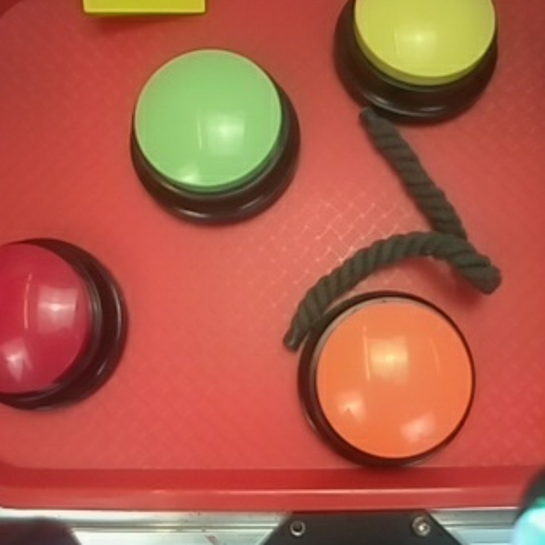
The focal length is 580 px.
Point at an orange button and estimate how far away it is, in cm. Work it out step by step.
Position in the image: (387, 375)
Opposite edges: (299, 379), (474, 379)
Span in pixels = 474 - 299 = 175 px
Real span: about 8.1 cm
Distance = focal length * real span / span in pixels = 580 * 8.1 / 175 = 26.8 cm
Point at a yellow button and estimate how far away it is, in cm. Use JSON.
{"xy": [424, 23], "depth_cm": 27.3}
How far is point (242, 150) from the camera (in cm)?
26.9
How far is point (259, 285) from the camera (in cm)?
29.7
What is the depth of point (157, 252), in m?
0.30
